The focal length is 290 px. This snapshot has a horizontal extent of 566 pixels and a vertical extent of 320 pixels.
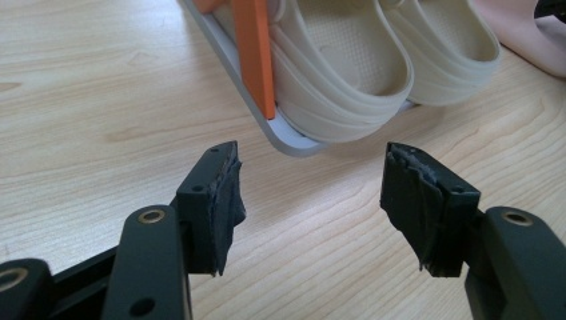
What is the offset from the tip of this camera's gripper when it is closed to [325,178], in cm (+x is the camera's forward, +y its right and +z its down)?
(9.8, 2.0, 1.1)

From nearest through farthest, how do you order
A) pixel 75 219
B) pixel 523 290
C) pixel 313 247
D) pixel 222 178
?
pixel 523 290 → pixel 222 178 → pixel 75 219 → pixel 313 247

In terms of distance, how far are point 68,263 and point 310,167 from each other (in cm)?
15.1

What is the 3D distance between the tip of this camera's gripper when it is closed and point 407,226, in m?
0.041

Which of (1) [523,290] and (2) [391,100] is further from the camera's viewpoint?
(2) [391,100]

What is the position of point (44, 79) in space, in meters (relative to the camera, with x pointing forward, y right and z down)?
(0.183, -0.152, -0.052)

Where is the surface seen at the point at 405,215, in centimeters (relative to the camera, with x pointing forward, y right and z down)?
(8.9, 3.8, 1.7)

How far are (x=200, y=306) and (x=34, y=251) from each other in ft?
0.284

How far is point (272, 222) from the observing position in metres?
0.184

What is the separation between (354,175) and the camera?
0.715 feet

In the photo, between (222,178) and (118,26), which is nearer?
(222,178)

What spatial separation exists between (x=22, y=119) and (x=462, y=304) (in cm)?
30.3

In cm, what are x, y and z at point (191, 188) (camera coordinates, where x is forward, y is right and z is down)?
(7.3, -2.3, 0.7)

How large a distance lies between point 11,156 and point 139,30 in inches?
4.85

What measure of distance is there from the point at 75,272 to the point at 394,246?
18.9 centimetres

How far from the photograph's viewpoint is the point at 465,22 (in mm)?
249

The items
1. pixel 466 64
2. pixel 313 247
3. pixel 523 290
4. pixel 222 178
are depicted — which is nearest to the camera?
pixel 523 290

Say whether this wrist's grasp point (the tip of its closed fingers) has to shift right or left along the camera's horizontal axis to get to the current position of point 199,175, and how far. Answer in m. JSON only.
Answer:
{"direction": "left", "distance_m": 0.033}

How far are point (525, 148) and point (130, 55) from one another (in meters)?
0.373

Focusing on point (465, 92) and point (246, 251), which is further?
point (465, 92)

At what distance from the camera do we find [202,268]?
3.01 inches

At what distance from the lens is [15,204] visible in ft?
0.489

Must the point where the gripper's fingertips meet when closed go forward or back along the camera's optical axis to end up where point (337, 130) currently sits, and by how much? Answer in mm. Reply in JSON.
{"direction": "forward", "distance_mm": 76}

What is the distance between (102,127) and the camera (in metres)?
0.180

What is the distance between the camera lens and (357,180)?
0.709ft

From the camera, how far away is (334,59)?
208 millimetres

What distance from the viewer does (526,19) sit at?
0.358m
